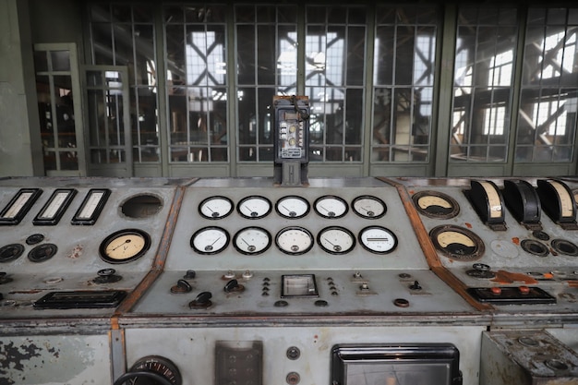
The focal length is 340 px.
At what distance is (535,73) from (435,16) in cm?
183

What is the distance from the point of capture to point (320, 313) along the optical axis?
3.66 ft

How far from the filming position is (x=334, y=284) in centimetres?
133

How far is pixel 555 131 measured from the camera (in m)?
5.46

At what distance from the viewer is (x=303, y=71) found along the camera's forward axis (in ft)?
17.2

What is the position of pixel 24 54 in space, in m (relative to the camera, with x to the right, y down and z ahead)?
(-3.19, -1.66, 4.09)

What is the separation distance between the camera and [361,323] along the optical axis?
43.4 inches

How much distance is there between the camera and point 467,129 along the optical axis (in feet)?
17.8

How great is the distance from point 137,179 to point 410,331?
1.76 m

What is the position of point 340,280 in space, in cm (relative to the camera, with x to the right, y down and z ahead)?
(21, 36, 138)

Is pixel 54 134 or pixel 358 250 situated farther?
pixel 54 134

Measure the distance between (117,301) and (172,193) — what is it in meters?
0.73

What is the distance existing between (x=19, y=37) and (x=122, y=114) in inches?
55.7

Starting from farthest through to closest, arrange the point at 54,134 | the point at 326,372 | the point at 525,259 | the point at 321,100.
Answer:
the point at 321,100
the point at 54,134
the point at 525,259
the point at 326,372

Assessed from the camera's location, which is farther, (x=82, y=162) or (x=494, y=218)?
(x=82, y=162)

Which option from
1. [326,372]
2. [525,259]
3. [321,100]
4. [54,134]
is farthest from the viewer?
[321,100]

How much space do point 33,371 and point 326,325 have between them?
948 millimetres

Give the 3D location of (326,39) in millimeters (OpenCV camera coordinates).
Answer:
(579, -2375, 5254)

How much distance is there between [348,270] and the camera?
4.85 feet

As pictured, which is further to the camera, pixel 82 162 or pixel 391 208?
pixel 82 162

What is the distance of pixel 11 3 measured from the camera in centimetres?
396

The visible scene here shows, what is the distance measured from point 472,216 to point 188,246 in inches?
55.1

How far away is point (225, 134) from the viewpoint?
210 inches
